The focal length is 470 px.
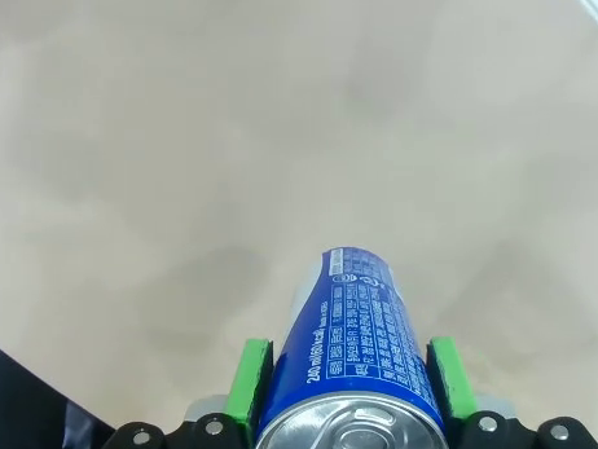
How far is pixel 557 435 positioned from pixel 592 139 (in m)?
0.380

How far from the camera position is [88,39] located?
0.323 meters

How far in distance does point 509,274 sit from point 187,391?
31.7 cm

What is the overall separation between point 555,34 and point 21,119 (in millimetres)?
460

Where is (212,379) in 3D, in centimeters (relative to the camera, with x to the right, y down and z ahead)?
(-7.9, 14.1, 40.6)

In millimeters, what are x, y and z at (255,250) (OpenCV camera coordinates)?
(-35, 21, 377)

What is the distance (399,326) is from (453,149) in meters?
0.264

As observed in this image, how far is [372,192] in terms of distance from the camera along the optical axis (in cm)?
37.2

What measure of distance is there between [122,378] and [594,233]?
47.5cm

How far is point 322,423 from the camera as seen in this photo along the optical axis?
0.100 m

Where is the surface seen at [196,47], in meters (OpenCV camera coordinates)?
(-0.078, -0.134, 0.333)

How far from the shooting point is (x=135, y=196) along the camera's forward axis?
1.174 ft

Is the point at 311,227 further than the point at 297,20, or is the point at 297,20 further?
the point at 311,227

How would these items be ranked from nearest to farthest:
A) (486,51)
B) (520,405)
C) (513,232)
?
(486,51) < (513,232) < (520,405)

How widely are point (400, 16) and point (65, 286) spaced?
35.7 centimetres

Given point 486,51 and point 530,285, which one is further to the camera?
point 530,285

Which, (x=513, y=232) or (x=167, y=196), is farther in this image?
(x=513, y=232)

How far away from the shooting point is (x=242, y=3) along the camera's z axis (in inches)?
12.86

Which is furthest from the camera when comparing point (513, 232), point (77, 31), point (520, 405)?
point (520, 405)

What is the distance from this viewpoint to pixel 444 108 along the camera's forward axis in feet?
1.176

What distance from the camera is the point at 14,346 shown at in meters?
0.384

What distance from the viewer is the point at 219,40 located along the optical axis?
1.092ft

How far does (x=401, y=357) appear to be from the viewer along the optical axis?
119 millimetres
